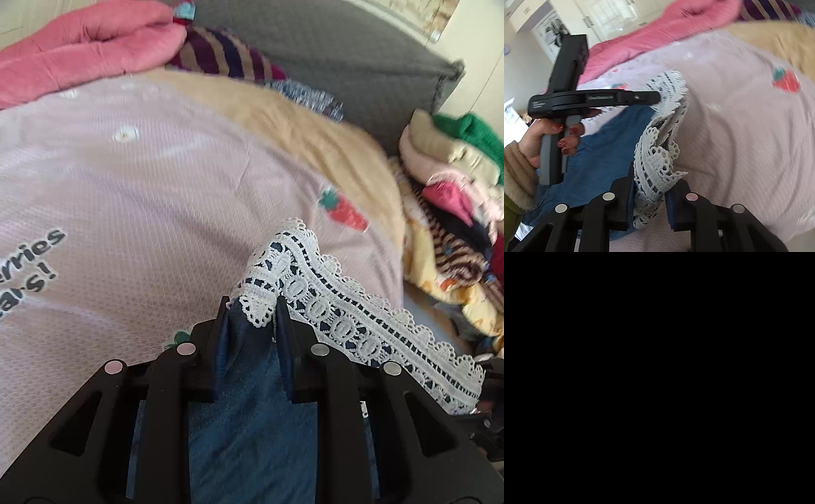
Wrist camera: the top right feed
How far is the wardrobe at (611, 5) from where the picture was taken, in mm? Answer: 1949 mm
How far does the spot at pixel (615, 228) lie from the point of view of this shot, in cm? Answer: 6.2 cm
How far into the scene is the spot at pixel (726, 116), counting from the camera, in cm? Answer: 22.3 cm
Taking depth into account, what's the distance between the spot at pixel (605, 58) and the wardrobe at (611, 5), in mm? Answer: 2133 mm
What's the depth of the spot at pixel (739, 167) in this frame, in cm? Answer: 16.5 cm
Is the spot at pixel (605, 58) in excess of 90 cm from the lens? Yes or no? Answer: No
